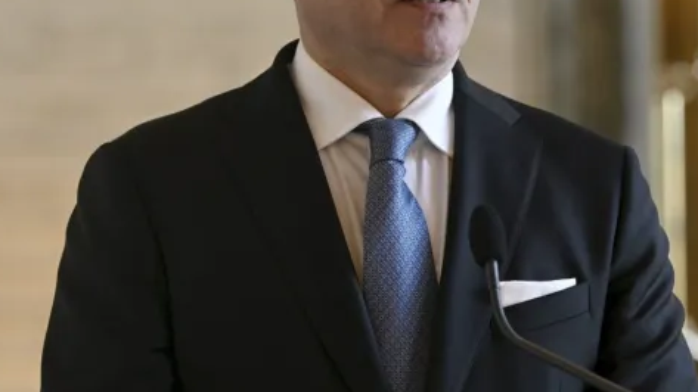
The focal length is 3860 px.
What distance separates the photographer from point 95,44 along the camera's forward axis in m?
17.6

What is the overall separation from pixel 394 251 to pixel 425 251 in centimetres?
4

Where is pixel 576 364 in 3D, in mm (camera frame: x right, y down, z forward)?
(197, 147, 3360)

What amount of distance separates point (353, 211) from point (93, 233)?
0.28 meters

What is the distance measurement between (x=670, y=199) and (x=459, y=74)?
448 centimetres

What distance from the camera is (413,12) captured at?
3575 millimetres

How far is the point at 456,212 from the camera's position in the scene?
12.0ft

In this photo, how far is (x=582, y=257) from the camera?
3.71m

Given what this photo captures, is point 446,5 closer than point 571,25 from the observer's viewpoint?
Yes

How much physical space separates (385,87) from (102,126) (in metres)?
13.8

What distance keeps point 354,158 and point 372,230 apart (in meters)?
0.17

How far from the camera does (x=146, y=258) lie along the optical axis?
364cm

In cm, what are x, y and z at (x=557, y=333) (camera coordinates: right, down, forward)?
(19, 13, 362)

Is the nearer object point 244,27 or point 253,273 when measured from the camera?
point 253,273

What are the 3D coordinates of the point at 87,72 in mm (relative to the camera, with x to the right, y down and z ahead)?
(-1186, -560, 17505)

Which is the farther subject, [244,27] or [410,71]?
[244,27]

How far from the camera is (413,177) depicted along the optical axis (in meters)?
3.80

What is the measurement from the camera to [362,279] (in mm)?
3678

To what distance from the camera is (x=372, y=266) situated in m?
3.67

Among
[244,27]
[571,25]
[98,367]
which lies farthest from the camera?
[244,27]

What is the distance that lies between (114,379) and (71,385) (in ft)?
0.16

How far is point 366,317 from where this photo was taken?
3568 mm

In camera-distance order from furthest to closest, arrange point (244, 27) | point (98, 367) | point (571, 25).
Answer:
point (244, 27), point (571, 25), point (98, 367)
